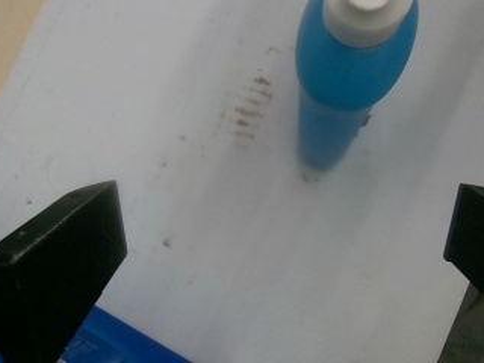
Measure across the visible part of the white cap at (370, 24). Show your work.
True size: about 2.7 cm
Opposite edges: (325, 24), (398, 24)
Apparent size = 398 - 325 = 73 px
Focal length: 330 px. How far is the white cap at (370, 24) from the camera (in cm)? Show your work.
Depth = focal length * true size / apparent size = 330 * 2.7 / 73 = 12.2 cm
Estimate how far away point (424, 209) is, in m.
0.290
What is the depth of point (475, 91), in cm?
29.6
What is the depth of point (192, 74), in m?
0.330
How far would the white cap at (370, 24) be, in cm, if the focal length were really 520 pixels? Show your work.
Depth = focal length * true size / apparent size = 520 * 2.7 / 73 = 19.2 cm
